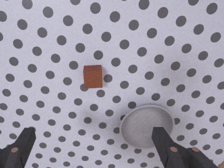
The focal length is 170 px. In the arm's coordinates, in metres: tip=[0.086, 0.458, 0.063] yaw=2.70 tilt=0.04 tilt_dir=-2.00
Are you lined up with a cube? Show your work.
Cube: at (92, 76)
Spot straight below the gripper: (92, 83)
Gap right in the picture ≈ -0.001 m
Gap up in the picture ≈ 0.011 m
Picture right, in the arm's axes = (cos(yaw), sin(yaw)) = (cos(2.70), sin(2.70)) = (-0.904, 0.427)
Picture up, in the arm's axes = (-sin(yaw), cos(yaw)) = (-0.427, -0.904)
Move = gap right × picture right + gap up × picture up = -0.001 × (-0.904, 0.427) + 0.011 × (-0.427, -0.904) = (-0.004, -0.010) m
Target = tip + move = (0.086, 0.458) + (-0.004, -0.010) = (0.082, 0.448) m
Length of the move = √((-0.004)² + (-0.010)²) = 0.011 m
Lined up (within 0.02 m)? 0.011 < 0.02, so yes
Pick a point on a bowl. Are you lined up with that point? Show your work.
Bowl: at (143, 124)
Spot straight below the gripper: (92, 83)
Gap right in the picture ≈ 0.087 m
Gap up in the picture ≈ -0.089 m
Picture right, in the arm's axes = (cos(yaw), sin(yaw)) = (cos(2.70), sin(2.70)) = (-0.904, 0.427)
Picture up, in the arm's axes = (-sin(yaw), cos(yaw)) = (-0.427, -0.904)
Move = gap right × picture right + gap up × picture up = 0.087 × (-0.904, 0.427) + (-0.089) × (-0.427, -0.904) = (-0.041, 0.118) m
Target = tip + move = (0.086, 0.458) + (-0.041, 0.118) = (0.045, 0.576) m
Length of the move = √((-0.041)² + 0.118²) = 0.125 m
Lined up (within 0.02 m)? 0.125 ≥ 0.02, so no
